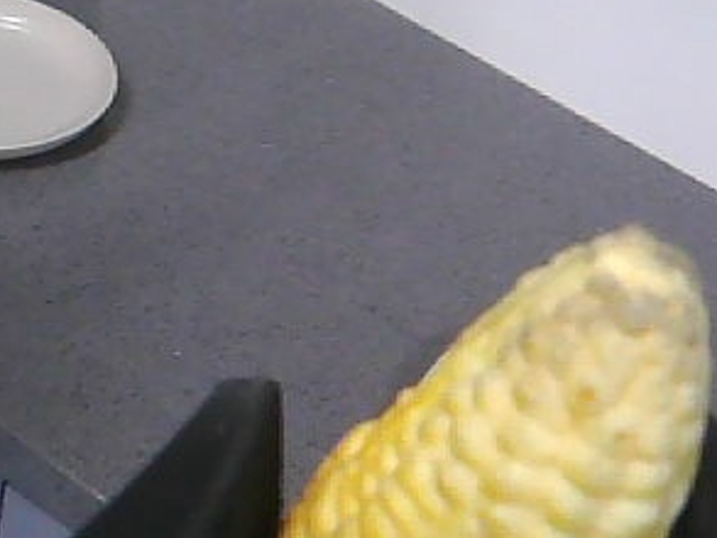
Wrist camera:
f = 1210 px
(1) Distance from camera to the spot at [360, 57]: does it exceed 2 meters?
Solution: no
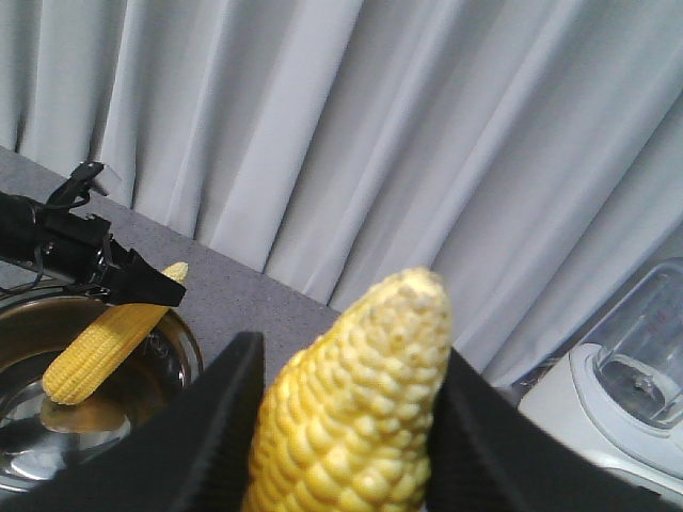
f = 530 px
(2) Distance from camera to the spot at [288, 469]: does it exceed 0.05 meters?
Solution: yes
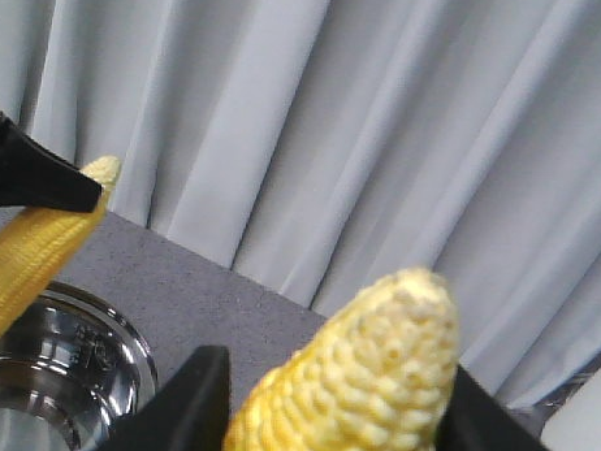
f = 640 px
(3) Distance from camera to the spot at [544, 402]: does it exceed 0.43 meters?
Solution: yes
